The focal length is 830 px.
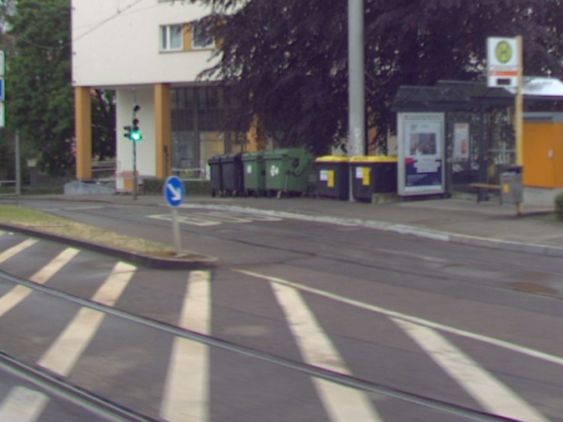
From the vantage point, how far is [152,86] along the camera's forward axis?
162 ft

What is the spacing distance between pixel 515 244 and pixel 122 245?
5533mm

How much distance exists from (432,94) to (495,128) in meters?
2.03

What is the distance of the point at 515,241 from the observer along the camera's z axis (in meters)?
12.5

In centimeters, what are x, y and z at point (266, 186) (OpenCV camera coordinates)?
(-42, -74, 2516)

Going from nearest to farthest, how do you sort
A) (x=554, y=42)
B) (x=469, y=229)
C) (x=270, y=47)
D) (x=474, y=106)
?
(x=469, y=229), (x=554, y=42), (x=474, y=106), (x=270, y=47)

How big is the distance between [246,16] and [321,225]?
1614cm

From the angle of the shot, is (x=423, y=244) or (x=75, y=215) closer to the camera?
(x=423, y=244)

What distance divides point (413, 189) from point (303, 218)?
203 inches

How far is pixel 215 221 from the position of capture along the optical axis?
52.7 ft

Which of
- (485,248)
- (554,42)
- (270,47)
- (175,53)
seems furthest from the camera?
(175,53)

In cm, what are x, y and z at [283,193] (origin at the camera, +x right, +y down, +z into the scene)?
(8, -46, 2150)

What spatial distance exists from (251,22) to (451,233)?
577 inches

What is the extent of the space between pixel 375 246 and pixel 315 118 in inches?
579

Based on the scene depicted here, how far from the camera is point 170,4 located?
1718 inches

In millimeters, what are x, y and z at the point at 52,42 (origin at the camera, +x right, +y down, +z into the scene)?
(-17424, -12596, 65272)

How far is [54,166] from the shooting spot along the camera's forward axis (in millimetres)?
63919

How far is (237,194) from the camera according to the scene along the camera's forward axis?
22.9 m

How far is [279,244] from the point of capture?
39.5ft

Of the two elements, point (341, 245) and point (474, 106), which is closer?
point (341, 245)

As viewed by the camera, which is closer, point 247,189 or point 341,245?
point 341,245

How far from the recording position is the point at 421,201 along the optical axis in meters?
17.4

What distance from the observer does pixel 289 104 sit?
28181 millimetres
